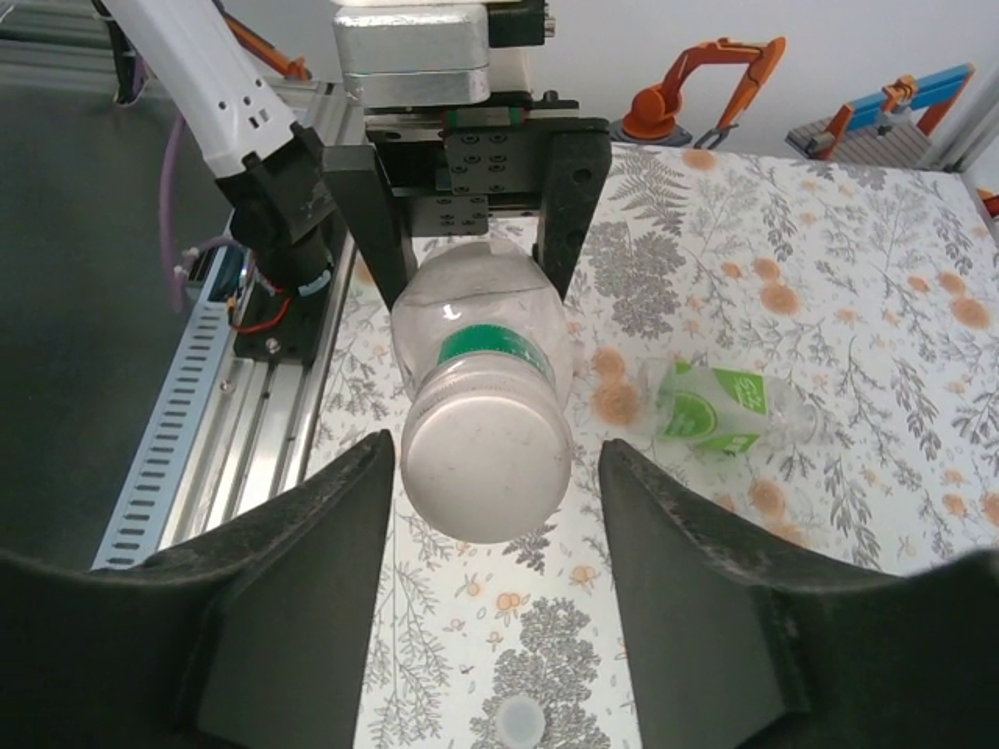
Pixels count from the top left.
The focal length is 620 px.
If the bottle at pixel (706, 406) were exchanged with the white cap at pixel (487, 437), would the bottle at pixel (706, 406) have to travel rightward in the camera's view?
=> no
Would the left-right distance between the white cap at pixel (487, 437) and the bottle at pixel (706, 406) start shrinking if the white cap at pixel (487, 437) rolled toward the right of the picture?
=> yes
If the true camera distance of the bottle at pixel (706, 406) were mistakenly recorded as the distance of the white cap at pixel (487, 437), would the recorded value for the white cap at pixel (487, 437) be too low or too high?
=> too high
